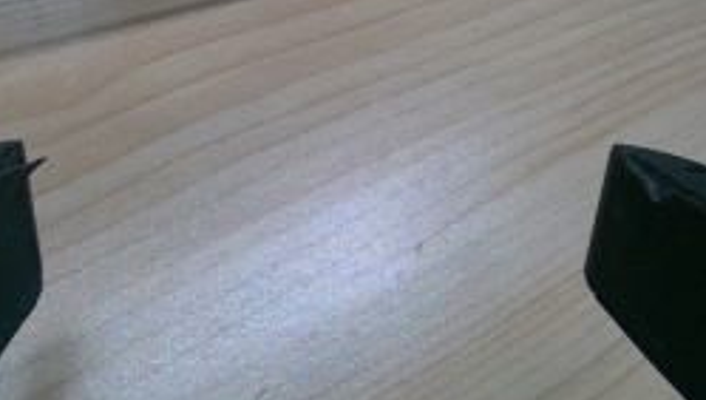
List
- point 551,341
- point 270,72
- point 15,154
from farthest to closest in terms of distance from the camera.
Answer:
point 270,72 → point 551,341 → point 15,154

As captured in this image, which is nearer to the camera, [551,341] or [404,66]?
[551,341]

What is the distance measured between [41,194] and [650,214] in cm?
11.2

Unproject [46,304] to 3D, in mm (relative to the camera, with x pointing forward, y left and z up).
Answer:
(112, 59, -20)

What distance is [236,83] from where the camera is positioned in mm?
156

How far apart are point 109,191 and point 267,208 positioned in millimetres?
35

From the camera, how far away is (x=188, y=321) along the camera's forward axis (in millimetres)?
119

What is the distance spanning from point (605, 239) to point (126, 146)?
0.099m

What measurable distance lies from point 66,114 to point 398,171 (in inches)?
3.19

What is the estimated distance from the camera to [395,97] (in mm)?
168

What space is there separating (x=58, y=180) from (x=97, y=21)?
5.2cm

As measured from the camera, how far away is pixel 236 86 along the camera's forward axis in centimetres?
15.5

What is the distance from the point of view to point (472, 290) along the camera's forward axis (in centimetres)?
14.1

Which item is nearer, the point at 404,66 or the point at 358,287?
the point at 358,287

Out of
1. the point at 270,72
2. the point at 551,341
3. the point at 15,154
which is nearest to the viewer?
the point at 15,154

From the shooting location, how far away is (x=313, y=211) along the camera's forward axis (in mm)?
141

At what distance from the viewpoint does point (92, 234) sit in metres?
0.122

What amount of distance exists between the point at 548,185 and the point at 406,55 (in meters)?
0.053

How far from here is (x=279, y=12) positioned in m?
0.175

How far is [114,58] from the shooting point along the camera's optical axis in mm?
150

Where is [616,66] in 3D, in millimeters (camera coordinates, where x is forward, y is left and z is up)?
(202, -81, 42)

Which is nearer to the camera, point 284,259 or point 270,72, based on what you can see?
point 284,259

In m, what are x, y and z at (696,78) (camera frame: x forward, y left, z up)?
(0.210, -0.108, 0.039)
